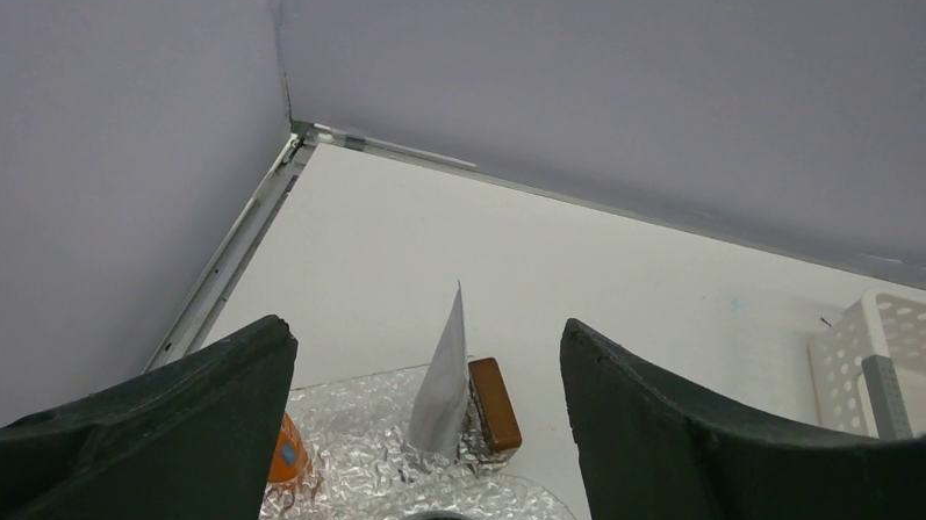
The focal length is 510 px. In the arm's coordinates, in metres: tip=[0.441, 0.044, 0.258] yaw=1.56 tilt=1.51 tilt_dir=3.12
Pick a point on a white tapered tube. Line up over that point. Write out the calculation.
White tapered tube: pixel (446, 378)
Going straight down, the gripper lands at: (407, 486)
Offset right in the image ≈ 0.016 m
Offset up in the image ≈ 0.029 m
Image right, in the arm's axes = (cos(yaw), sin(yaw)) = (cos(1.56), sin(1.56)) = (0.011, 1.000)
Image up, in the arm's axes = (-sin(yaw), cos(yaw)) = (-1.000, 0.011)
Move = offset right * image right + offset up * image up = 0.016 * (0.011, 1.000) + 0.029 * (-1.000, 0.011) = (-0.029, 0.016) m
Target = tip + move = (0.441, 0.044) + (-0.029, 0.016) = (0.412, 0.060) m
Length of the move = sqrt((-0.029)^2 + 0.016^2) = 0.033 m
Lined up to begin with (within 0.02 m)? 0.033 >= 0.02, so no
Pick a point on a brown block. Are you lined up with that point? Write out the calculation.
Brown block: pixel (495, 404)
Going straight down, the gripper lands at: (407, 486)
Offset right in the image ≈ 0.052 m
Offset up in the image ≈ 0.042 m
Image right, in the arm's axes = (cos(yaw), sin(yaw)) = (cos(1.56), sin(1.56)) = (0.011, 1.000)
Image up, in the arm's axes = (-sin(yaw), cos(yaw)) = (-1.000, 0.011)
Move = offset right * image right + offset up * image up = 0.052 * (0.011, 1.000) + 0.042 * (-1.000, 0.011) = (-0.041, 0.052) m
Target = tip + move = (0.441, 0.044) + (-0.041, 0.052) = (0.400, 0.096) m
Length of the move = sqrt((-0.041)^2 + 0.052^2) = 0.066 m
Lined up (within 0.02 m)? 0.066 >= 0.02, so no
